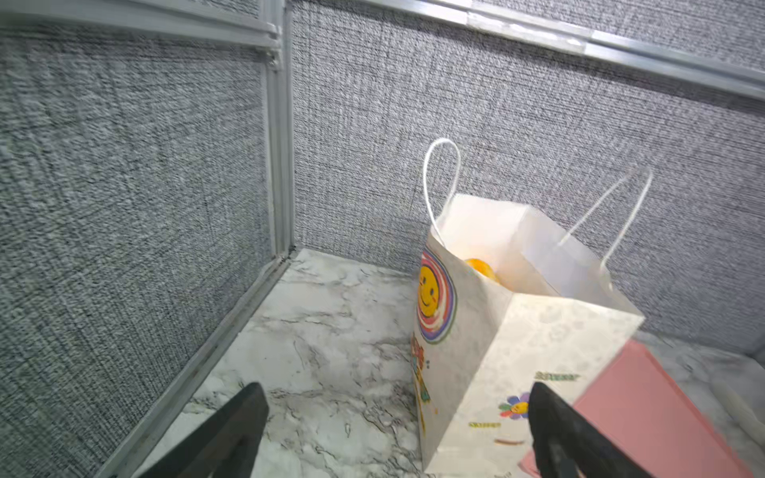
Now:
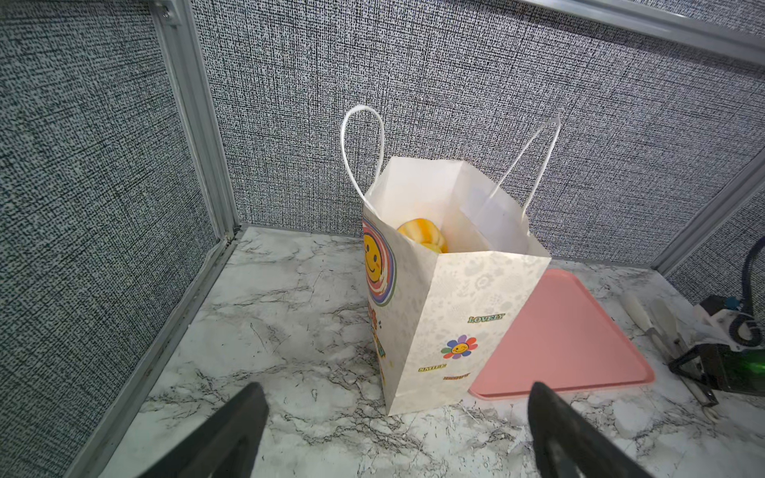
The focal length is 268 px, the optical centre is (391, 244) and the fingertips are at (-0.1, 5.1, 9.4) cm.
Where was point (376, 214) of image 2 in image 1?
[442, 245]
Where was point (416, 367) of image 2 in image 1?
[466, 421]
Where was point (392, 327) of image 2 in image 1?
[443, 369]
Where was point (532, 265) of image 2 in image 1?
[619, 322]
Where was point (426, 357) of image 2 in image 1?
[480, 410]
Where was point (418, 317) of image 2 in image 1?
[479, 361]
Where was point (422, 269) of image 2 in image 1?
[491, 307]
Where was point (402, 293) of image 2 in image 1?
[460, 333]
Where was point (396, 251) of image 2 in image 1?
[459, 286]
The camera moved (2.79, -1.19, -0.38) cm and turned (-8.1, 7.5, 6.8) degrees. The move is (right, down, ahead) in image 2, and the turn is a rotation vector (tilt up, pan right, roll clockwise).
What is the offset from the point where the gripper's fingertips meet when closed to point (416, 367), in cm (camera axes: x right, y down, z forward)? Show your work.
In image 1: (466, 421)
Lens distortion: small
Without the rotation = (466, 421) rotated by (8.1, -7.5, -6.8) degrees = (441, 360)
Parallax in x = 441 - 416 = 25 px
Pixels from centre = 441 - 391 = 50 px
Depth = (focal length * move right - pixels from centre * move ahead) / parallax = (268 * 2.79 - 50 * (-0.38)) / 25 = (747.72 - (-19)) / 25 = 766.72 / 25 = 30.7 cm
Right of the camera ~ 2.8 cm
Down from the camera ~ 13.2 cm
From the fingertips = (right, down, depth) - fingertips = (2.8, 13.2, 30.7) - (-0.1, 5.1, 9.4) = (2.9, 8.1, 21.3) cm
Between the fingers? no
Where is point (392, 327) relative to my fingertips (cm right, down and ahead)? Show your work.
In image 1: (443, 369)
Lens distortion: small
Without the rotation = (443, 369) rotated by (8.1, -7.5, -6.8) degrees = (417, 319)
Parallax in x = 417 - 392 = 25 px
Pixels from centre = 417 - 391 = 26 px
Depth = (focal length * move right - pixels from centre * move ahead) / parallax = (268 * 2.79 - 26 * (-0.38)) / 25 = (747.72 - (-9.88)) / 25 = 757.6 / 25 = 30.3 cm
Right of the camera ~ 0.1 cm
Down from the camera ~ 8.8 cm
From the fingertips = (right, down, depth) - fingertips = (0.1, 8.8, 30.3) - (-0.1, 5.1, 9.4) = (0.2, 3.7, 20.9) cm
Between the fingers? no
